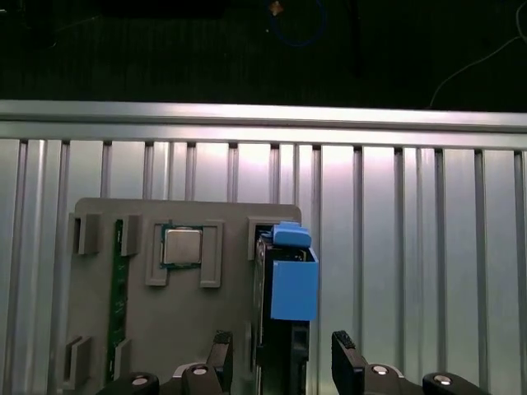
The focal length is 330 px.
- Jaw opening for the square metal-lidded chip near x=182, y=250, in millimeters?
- It's about 32 millimeters across.
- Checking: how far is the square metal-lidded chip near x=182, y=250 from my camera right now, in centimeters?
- Close to 28.5 centimeters.
